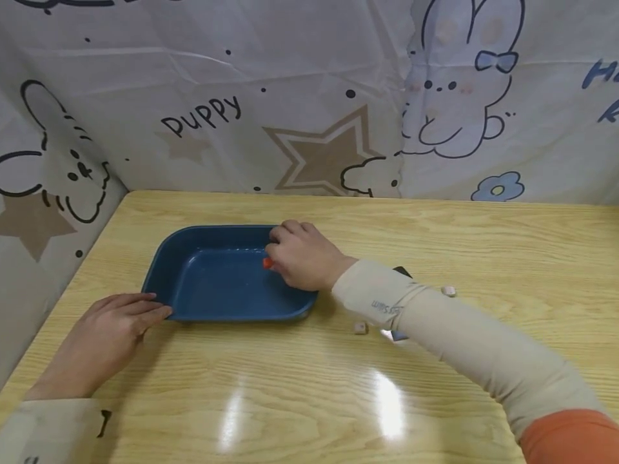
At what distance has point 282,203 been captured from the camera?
627 millimetres

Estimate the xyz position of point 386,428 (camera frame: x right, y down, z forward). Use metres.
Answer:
(0.096, 0.272, 0.391)

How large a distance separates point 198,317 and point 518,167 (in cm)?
59.3

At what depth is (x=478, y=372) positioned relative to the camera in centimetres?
26.3

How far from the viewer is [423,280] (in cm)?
49.9

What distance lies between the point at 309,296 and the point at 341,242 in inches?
5.08

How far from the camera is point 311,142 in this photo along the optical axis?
524mm

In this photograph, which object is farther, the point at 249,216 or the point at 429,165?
the point at 249,216

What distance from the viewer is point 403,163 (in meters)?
0.54

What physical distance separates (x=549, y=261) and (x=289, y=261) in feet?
1.44

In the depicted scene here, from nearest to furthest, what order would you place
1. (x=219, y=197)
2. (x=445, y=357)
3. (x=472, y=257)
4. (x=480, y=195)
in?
(x=445, y=357)
(x=472, y=257)
(x=480, y=195)
(x=219, y=197)

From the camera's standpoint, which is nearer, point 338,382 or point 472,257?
point 338,382

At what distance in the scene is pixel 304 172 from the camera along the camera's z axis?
0.57m

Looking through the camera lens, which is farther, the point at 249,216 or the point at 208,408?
the point at 249,216

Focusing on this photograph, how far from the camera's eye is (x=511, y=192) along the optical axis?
568mm

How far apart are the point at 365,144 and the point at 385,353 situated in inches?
13.98

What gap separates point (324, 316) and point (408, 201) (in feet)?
0.96

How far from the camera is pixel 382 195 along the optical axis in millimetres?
607

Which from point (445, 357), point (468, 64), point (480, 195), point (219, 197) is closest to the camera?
point (445, 357)

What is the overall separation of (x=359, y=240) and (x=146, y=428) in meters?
0.41

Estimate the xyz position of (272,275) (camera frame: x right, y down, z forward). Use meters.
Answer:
(-0.058, 0.076, 0.516)

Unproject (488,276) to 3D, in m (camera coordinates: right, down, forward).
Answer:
(0.289, 0.081, 0.493)

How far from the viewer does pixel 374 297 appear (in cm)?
31.9
